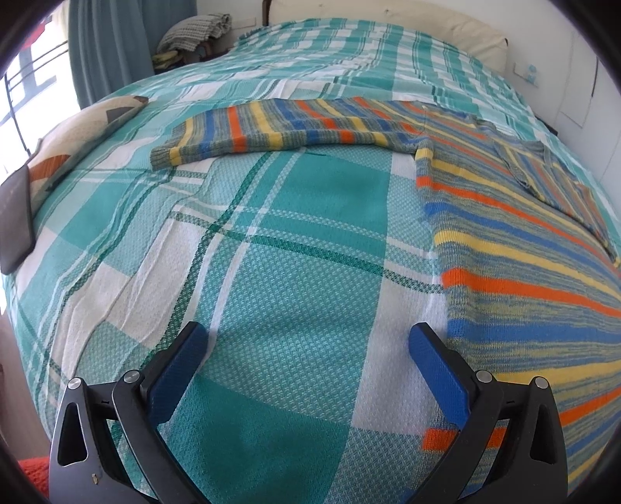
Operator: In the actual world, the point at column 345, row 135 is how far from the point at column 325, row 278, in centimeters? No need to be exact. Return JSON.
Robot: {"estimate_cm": 13}
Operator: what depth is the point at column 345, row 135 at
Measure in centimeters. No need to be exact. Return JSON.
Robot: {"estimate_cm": 18}
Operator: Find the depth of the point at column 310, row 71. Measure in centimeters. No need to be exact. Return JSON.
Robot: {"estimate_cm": 39}
